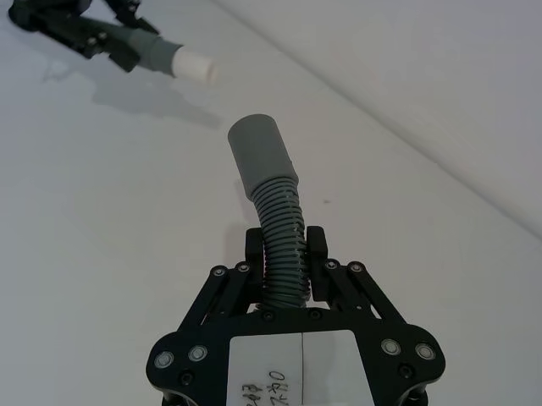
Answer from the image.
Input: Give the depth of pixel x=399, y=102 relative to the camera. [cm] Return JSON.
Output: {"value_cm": 37.3}
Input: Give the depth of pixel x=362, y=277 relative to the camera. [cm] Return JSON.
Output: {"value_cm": 14.5}
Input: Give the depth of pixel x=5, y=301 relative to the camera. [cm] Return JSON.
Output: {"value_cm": 23.1}
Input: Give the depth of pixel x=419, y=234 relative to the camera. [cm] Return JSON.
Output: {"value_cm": 31.1}
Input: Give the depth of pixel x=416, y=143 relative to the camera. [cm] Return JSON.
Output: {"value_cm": 38.5}
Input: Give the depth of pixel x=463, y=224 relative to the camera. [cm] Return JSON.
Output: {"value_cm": 32.5}
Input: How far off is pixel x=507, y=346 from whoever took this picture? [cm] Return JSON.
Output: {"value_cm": 25.9}
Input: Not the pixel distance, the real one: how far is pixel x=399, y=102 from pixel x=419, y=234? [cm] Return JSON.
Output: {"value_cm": 15.6}
